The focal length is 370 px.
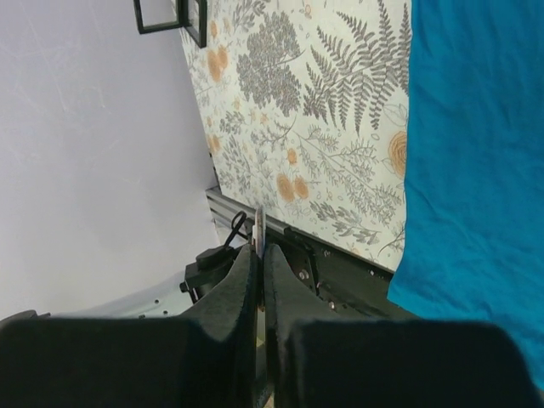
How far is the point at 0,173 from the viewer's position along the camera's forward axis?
2.042 feet

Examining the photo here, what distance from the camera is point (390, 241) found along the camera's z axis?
0.336 meters

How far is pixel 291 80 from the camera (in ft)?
1.263

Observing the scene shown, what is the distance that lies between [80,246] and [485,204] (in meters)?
0.703

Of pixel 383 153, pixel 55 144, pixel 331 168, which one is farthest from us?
pixel 55 144

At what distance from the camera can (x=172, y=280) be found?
47.9 centimetres

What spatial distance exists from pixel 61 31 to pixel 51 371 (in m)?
0.756

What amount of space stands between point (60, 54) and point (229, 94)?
34.1 cm

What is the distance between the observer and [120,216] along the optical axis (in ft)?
2.416

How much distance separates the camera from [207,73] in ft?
1.887

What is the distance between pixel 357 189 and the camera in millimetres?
353

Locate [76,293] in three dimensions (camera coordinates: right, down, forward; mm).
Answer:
(-394, 180, 724)

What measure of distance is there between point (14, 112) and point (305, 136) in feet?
1.741

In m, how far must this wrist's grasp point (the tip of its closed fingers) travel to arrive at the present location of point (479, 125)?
0.165

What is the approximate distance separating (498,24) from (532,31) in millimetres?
18

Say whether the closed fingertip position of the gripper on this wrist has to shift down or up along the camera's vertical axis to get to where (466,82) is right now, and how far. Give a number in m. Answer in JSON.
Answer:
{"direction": "up", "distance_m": 0.093}

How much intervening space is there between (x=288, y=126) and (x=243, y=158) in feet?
0.520

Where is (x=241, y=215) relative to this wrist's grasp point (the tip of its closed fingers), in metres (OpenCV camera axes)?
(-0.048, 0.000, 0.484)

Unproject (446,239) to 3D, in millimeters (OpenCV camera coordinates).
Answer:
(130, 26, 276)

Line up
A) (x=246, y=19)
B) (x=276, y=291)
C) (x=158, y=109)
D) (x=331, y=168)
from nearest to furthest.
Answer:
(x=276, y=291) < (x=331, y=168) < (x=246, y=19) < (x=158, y=109)

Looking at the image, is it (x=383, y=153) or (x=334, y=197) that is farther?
(x=334, y=197)

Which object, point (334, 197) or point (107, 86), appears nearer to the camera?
point (334, 197)

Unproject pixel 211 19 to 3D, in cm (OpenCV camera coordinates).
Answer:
(-8.2, -25.0, 49.6)

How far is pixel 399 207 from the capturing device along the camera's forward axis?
0.311 meters

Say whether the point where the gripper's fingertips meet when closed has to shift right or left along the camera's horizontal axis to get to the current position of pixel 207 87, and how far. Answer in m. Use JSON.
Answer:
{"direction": "left", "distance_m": 0.100}

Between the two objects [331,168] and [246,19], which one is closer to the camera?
[331,168]

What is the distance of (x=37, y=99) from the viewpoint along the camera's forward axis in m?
0.628
